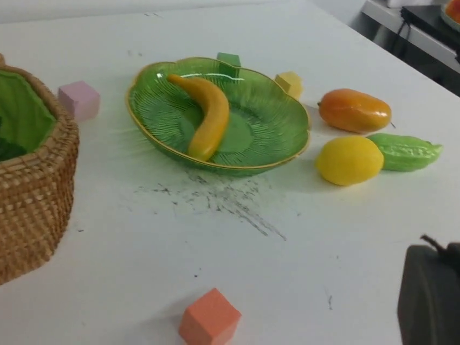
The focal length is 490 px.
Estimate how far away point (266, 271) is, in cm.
51.9
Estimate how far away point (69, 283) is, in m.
0.44
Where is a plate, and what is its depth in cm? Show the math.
Position in the image: (266, 135)
Edges: (127, 91), (307, 143)
Apparent span = sqrt((307 - 127)**2 + (143 - 91)**2) = 187 px
Actual span ~ 24.3 cm
Distance from the camera = focal length * actual span / apparent span = 490 * 24.3 / 187 = 63.7 cm
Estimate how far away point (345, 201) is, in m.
0.66
